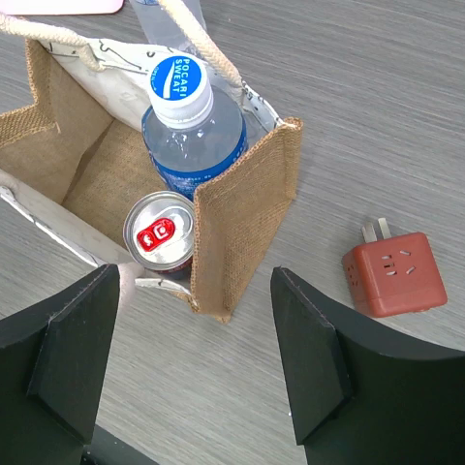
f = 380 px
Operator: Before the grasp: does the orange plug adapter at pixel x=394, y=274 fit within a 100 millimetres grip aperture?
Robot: yes
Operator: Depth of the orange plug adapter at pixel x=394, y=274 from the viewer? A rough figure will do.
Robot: 28 centimetres
